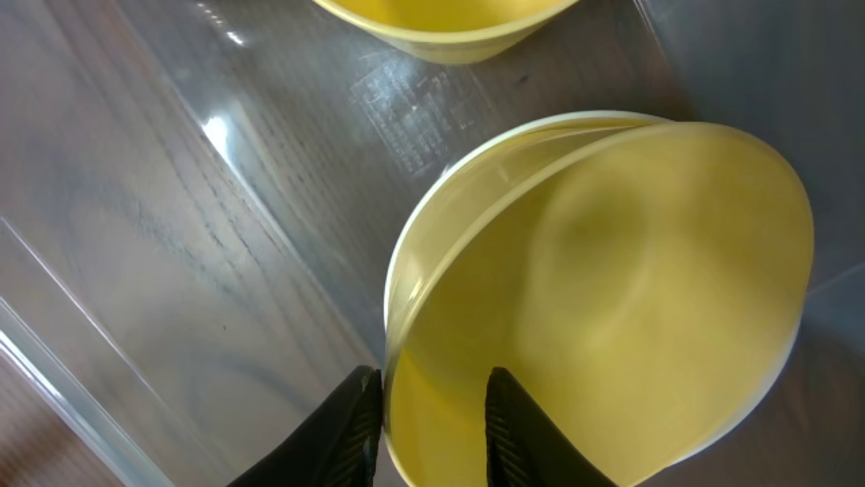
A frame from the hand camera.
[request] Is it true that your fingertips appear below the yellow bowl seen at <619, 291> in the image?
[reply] Yes.
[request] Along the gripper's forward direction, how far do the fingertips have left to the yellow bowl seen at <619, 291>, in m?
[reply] 0.06 metres.
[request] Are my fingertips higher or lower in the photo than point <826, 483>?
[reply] Higher.
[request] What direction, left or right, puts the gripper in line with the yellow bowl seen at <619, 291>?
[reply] Right.
